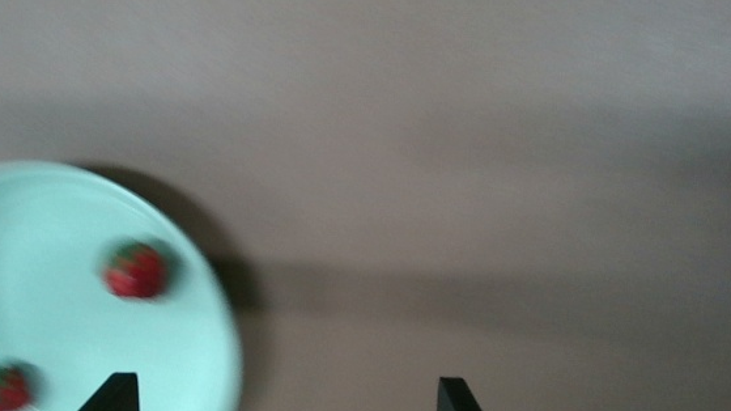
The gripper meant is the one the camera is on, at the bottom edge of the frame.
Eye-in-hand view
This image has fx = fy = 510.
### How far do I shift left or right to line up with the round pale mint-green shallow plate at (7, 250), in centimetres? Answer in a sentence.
The left-right offset of the round pale mint-green shallow plate at (7, 250) with respect to the end effector is 17.5 centimetres left.

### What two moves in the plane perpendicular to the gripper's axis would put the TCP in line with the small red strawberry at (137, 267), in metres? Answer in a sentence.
To center the small red strawberry at (137, 267) on the tool axis, the gripper moves 0.084 metres left and 0.026 metres up.

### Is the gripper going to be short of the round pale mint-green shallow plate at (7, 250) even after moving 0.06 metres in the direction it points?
yep

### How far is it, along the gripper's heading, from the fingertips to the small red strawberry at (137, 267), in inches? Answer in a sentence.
Counting only the direction the gripper points, the small red strawberry at (137, 267) is ahead of the jaw tips by 3.9 inches.

